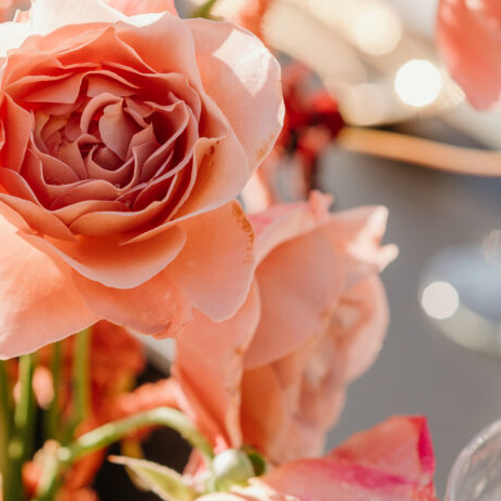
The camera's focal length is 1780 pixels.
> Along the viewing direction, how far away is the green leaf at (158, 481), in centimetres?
42
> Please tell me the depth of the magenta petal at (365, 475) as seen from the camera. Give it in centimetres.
40
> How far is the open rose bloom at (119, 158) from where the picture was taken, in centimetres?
37
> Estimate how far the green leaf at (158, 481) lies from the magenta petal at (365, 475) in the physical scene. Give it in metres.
0.05
